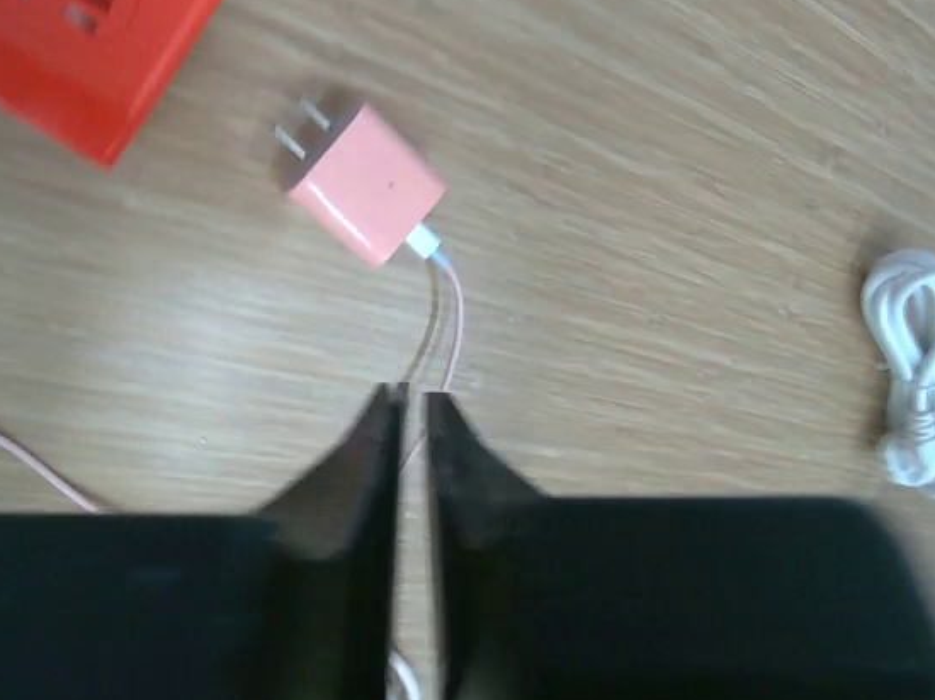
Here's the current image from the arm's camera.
Question: What side-to-side motion aligns the claw with the red cube socket?
A: left by 7.9 cm B: right by 7.9 cm
Answer: A

Question: Is the target, the pink adapter plug, left or right of where the fingers are?
A: right B: left
Answer: B

Question: Would the gripper still be short of the pink adapter plug after advancing 15 cm in the direction it points?
A: No B: Yes
Answer: A

